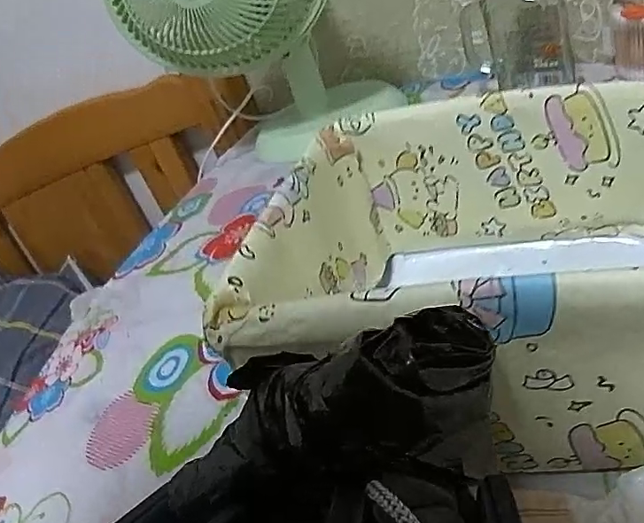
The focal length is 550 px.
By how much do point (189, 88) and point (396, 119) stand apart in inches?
20.29

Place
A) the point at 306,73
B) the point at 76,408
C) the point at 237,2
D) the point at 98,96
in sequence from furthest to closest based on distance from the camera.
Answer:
the point at 98,96
the point at 306,73
the point at 237,2
the point at 76,408

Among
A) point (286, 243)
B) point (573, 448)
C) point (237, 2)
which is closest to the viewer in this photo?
point (573, 448)

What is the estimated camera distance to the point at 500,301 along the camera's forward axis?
135mm

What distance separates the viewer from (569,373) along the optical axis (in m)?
0.145

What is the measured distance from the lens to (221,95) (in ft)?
2.281

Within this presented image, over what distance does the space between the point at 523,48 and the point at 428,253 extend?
0.251 meters

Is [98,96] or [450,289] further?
[98,96]

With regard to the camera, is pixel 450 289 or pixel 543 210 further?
pixel 543 210

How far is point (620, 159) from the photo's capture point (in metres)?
0.238

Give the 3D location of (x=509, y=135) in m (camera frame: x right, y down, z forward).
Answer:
(0.090, -0.065, 0.255)

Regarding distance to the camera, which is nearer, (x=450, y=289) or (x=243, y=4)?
(x=450, y=289)

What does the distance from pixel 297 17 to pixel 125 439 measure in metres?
0.357

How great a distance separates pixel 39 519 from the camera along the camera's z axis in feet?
0.896

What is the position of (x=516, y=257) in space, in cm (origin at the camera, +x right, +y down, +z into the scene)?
(10.3, -0.4, 27.7)

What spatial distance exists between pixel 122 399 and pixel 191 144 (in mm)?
545

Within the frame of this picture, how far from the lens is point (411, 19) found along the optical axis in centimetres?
59.5

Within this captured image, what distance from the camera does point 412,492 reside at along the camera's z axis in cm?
10.4

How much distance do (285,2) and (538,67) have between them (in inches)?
8.81

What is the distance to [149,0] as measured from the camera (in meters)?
0.437

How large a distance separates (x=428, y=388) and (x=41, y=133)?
3.126 ft

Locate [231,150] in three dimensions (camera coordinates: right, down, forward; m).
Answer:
(-0.112, -0.137, 0.656)

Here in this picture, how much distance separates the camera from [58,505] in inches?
10.88
